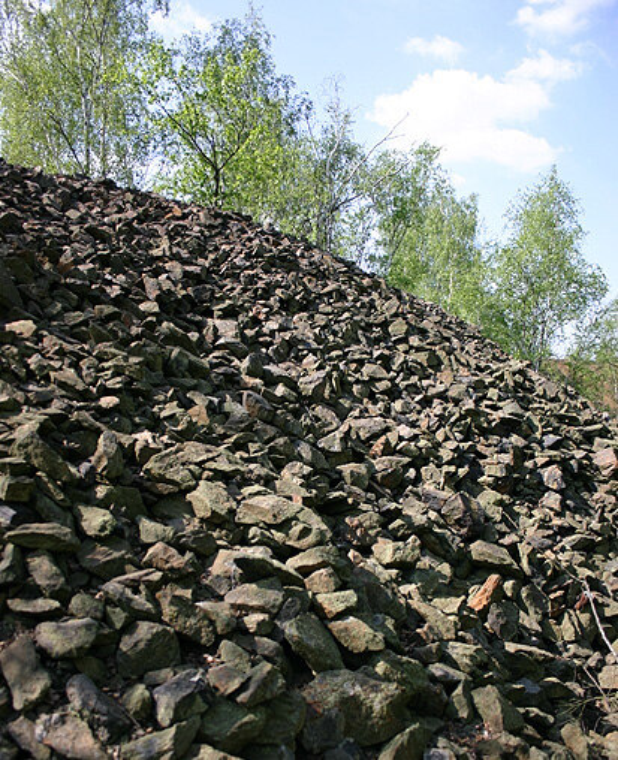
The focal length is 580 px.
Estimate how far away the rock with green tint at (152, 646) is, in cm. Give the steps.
Endpoints: (117, 650), (180, 650)
Actual size ≈ 31.9 cm
Size in the image = 180 - 117 = 63 px
Distance = focal length · actual size / size in the image = 580 · 31.9 / 63 = 293.7 cm
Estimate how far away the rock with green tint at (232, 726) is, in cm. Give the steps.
Endpoints: (202, 719), (260, 733)
Actual size ≈ 28.2 cm
Size in the image = √((260 - 202)² + (733 - 719)²) = 60 px
Distance = focal length · actual size / size in the image = 580 · 28.2 / 60 = 272.6 cm
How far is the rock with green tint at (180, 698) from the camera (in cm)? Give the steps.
Endpoints: (154, 708), (207, 685)
Actual size ≈ 26.6 cm
Size in the image = √((207 - 154)² + (708 - 685)²) = 58 px
Distance = focal length · actual size / size in the image = 580 · 26.6 / 58 = 266.0 cm
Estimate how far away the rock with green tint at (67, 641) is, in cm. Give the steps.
Endpoints: (35, 638), (98, 633)
Actual size ≈ 30.5 cm
Size in the image = √((98 - 35)² + (638 - 633)²) = 63 px
Distance = focal length · actual size / size in the image = 580 · 30.5 / 63 = 280.8 cm
